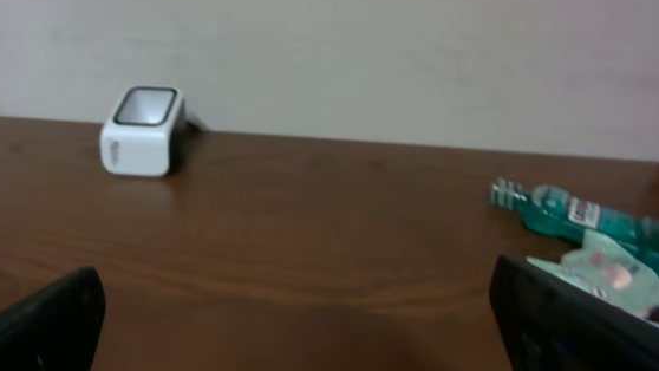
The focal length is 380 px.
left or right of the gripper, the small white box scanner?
Left
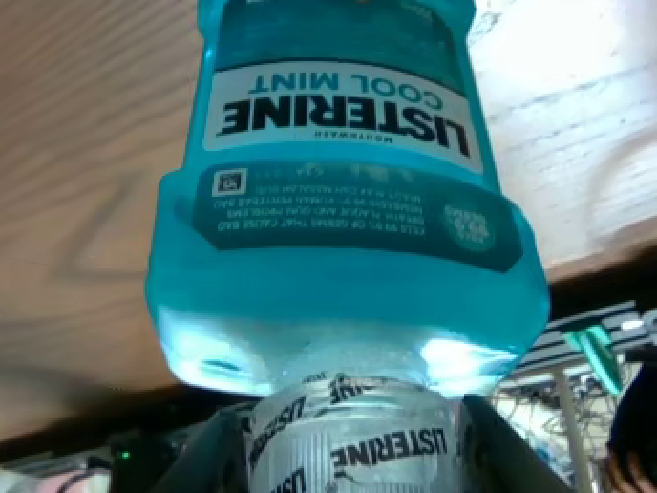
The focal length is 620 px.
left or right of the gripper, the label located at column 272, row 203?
Left
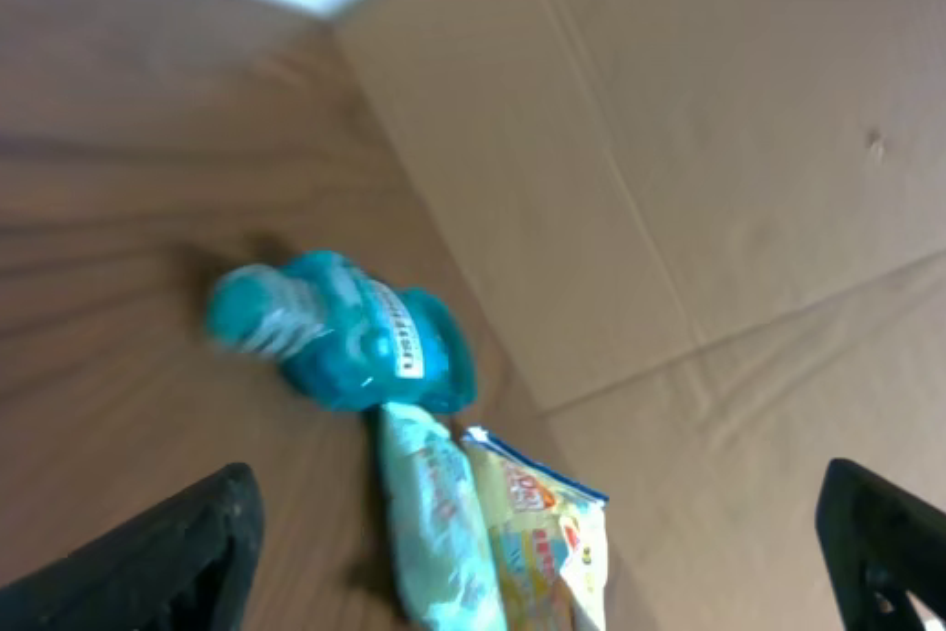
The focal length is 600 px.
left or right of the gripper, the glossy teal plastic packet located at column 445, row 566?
Left
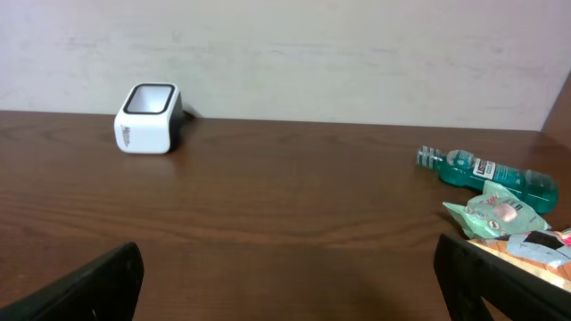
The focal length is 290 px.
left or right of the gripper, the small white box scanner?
Left
